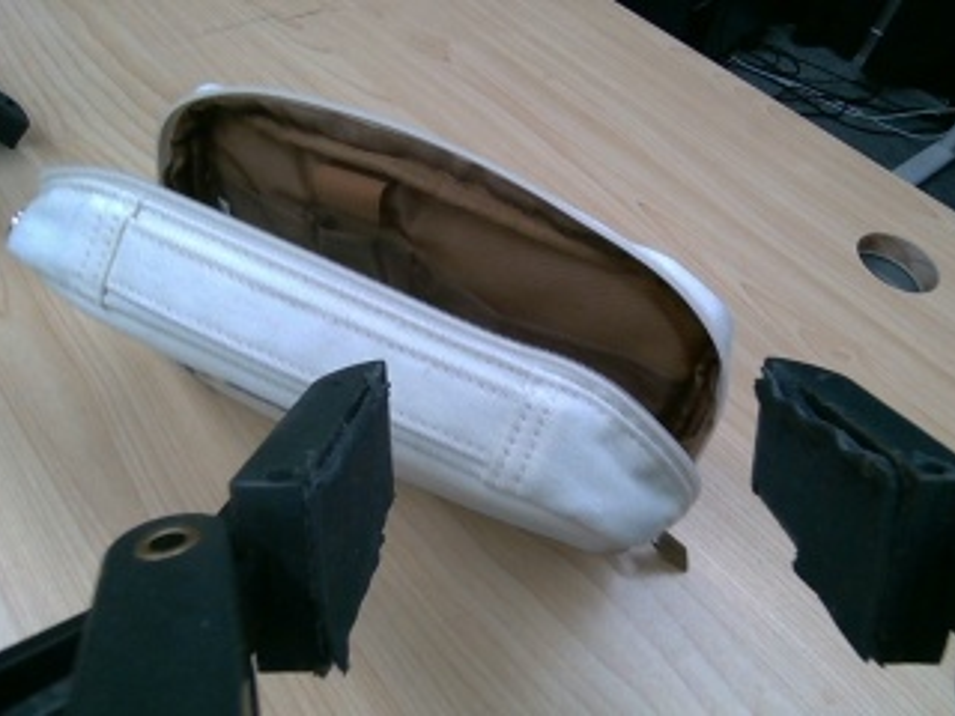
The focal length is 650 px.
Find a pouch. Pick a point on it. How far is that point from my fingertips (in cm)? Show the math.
Where the fingertips would meet: at (572, 407), depth ≈ 11.2 cm
Pouch: at (243, 290), depth ≈ 16.6 cm
Ahead = object depth - fingertip depth = 16.6 - 11.2 = 5.4 cm
Right of the fingertips ≈ -8.0 cm
Down from the fingertips ≈ -2.6 cm
Total distance = sqrt(ahead^2 + right^2 + down^2) = sqrt(5.4^2 + (-8.0)^2 + (-2.6)^2) = 10.0 cm
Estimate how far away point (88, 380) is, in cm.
25.3
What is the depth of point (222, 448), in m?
0.25
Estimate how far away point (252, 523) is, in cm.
6.7
